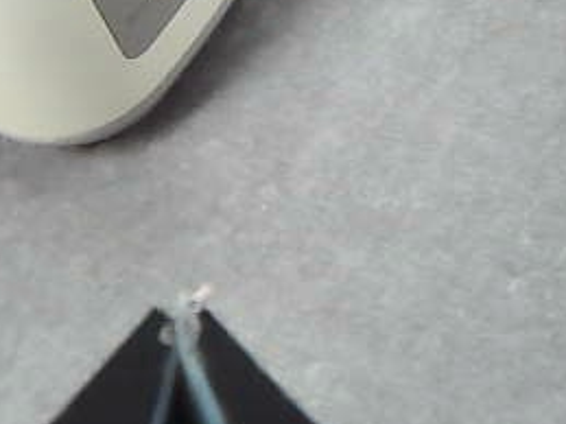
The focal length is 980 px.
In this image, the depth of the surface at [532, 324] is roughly 30.1 centimetres.
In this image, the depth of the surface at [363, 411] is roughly 29.8 centimetres.
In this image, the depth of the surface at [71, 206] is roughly 34.1 centimetres.
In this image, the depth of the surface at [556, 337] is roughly 29.8 centimetres.
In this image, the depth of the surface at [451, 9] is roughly 34.6 centimetres.
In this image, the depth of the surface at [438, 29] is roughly 34.4 centimetres.
